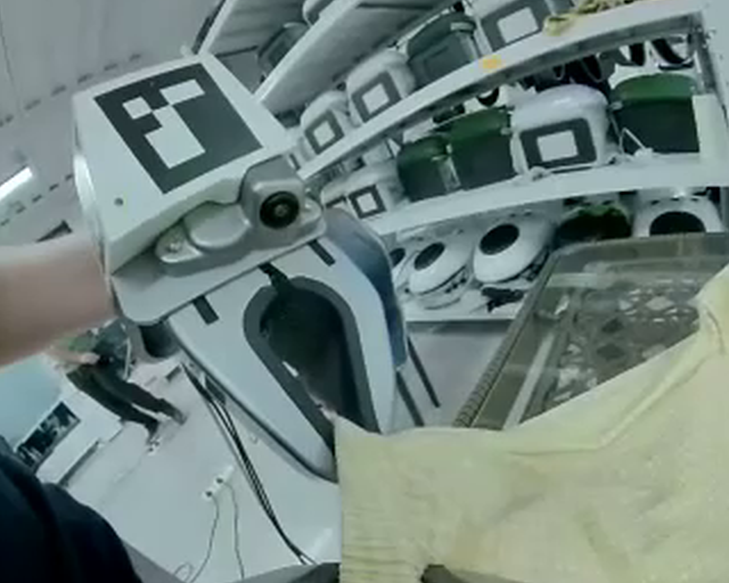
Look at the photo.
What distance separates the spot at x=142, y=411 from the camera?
268 centimetres.
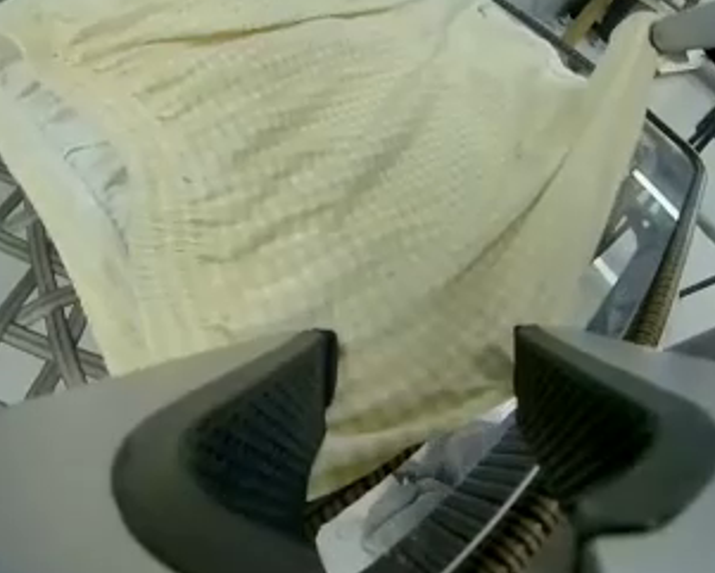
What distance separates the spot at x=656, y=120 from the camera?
27 centimetres.
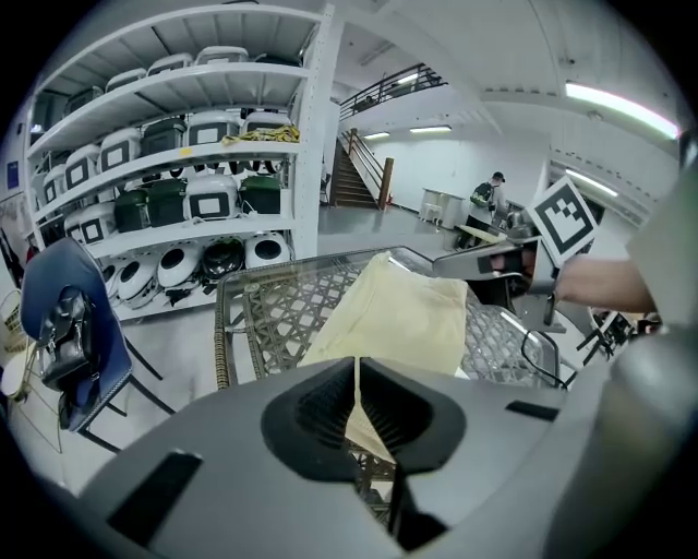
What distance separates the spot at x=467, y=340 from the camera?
28 centimetres.
